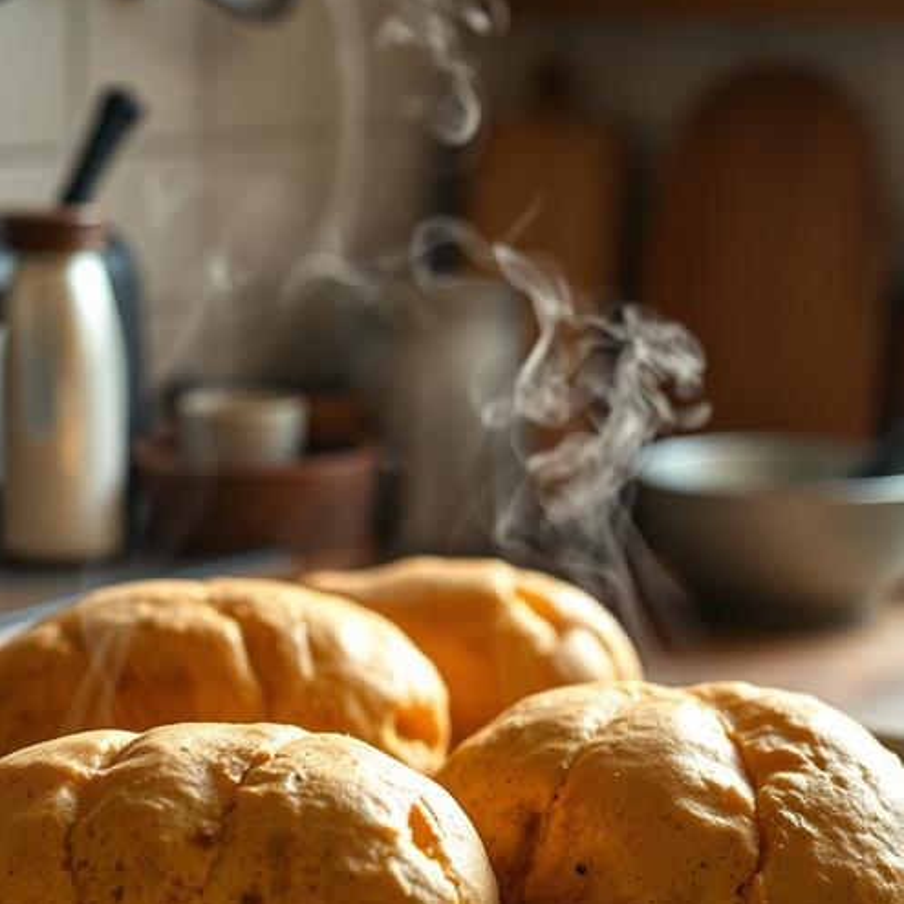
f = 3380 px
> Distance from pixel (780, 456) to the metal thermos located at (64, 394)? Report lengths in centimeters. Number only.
54.5
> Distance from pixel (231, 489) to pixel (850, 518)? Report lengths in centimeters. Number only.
41.9
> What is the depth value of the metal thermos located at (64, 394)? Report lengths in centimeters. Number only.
225.2
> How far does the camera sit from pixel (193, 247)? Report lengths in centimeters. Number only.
271.6
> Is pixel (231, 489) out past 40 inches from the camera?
Yes.
